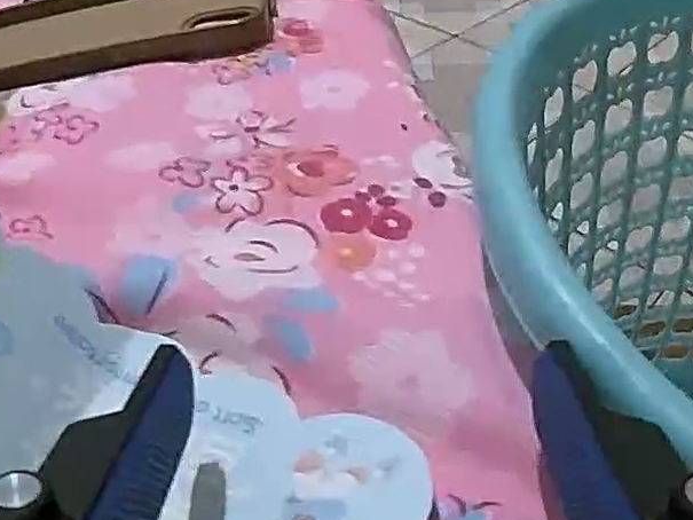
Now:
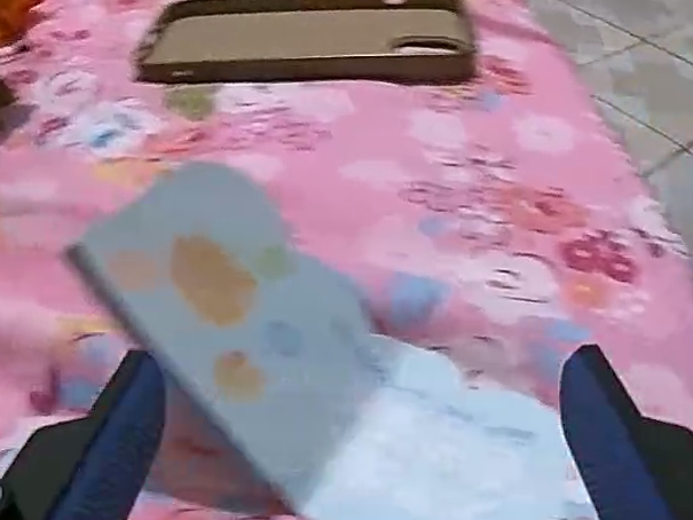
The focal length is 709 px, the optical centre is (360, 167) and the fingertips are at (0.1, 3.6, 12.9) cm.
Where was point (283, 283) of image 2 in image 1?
out of view
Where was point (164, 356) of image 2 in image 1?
out of view
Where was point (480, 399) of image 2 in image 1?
[211, 384]
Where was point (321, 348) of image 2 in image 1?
[39, 343]
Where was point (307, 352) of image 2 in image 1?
[21, 348]
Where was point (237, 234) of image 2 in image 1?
out of view
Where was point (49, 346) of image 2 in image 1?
out of view
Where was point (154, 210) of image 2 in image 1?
out of view
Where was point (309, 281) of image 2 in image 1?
[28, 274]
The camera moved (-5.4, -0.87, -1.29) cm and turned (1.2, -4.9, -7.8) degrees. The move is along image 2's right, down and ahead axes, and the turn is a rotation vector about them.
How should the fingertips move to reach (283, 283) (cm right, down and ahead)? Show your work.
In image 1: out of view, so can't triangulate
Depth ~ 15.6 cm
Right of the camera = (x - centre x) * depth / focal length = (283 - 360) * 15.6 / 709 = -1.7 cm
Down from the camera = (y - centre y) * depth / focal length = (283 - 167) * 15.6 / 709 = 2.6 cm
From the fingertips = (right, down, depth) - fingertips = (-1.7, 2.6, 15.6) - (0.1, 3.6, 12.9) = (-1.8, -1.0, 2.7) cm
Is that point where the fingertips would close? no
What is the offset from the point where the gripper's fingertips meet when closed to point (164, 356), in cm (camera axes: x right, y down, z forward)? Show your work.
In image 1: out of view, so can't triangulate
Depth ~ 12.9 cm
Right of the camera ~ -3.8 cm
Down from the camera ~ 3.6 cm
From the fingertips = (right, down, depth) - fingertips = (-3.8, 3.6, 12.9) - (0.1, 3.6, 12.9) = (-3.9, 0.0, 0.0) cm
Is that point where the fingertips would close? maybe
